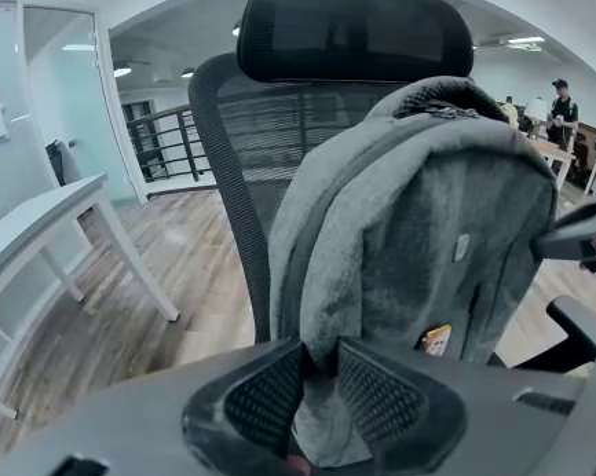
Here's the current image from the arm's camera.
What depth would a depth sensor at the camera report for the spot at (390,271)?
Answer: about 11.8 centimeters
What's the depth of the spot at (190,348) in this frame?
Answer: about 87.8 centimeters
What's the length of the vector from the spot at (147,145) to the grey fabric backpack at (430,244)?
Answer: about 375.8 centimeters
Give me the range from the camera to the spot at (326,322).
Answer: about 10.1 centimeters
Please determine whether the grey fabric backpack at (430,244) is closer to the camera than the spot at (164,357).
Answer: yes
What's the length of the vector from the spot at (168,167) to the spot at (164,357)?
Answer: about 273.0 centimeters
